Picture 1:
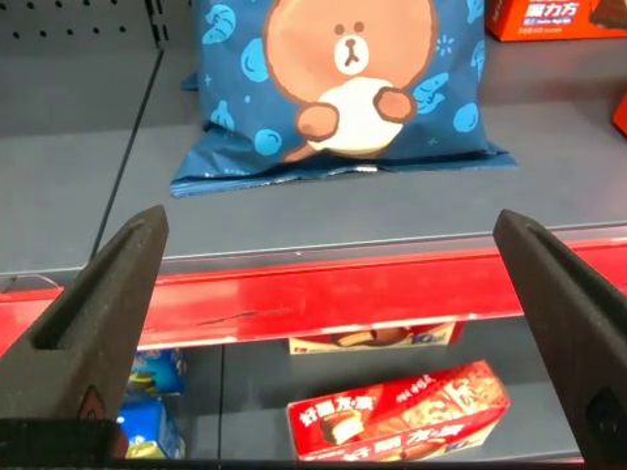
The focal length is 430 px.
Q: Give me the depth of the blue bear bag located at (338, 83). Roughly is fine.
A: About 0.25 m
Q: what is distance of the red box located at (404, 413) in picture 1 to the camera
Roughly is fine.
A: About 0.48 m
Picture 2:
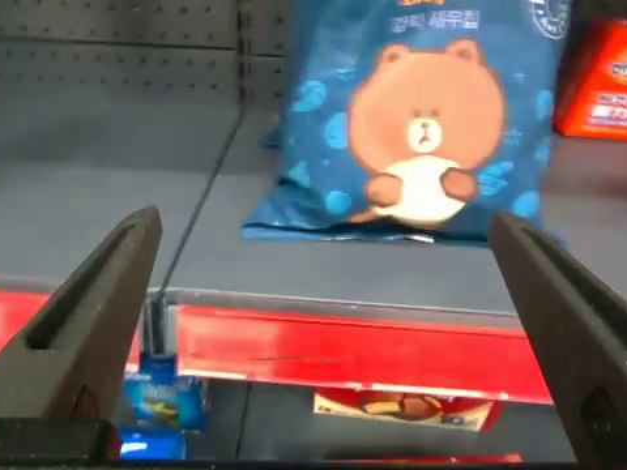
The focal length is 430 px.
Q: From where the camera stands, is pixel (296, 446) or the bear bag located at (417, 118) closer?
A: The bear bag located at (417, 118)
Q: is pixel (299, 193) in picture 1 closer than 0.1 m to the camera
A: No
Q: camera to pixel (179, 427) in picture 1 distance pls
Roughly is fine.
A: About 0.56 m
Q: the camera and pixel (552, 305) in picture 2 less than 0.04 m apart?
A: No
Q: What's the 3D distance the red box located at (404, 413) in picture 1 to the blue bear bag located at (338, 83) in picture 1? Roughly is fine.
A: About 0.38 m
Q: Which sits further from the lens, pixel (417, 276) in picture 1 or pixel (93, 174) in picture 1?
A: Pixel (93, 174) in picture 1
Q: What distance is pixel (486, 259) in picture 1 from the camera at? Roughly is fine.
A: About 0.23 m
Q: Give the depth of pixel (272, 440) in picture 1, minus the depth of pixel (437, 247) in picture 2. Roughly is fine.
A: 0.26 m
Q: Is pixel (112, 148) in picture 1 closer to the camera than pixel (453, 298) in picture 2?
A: No
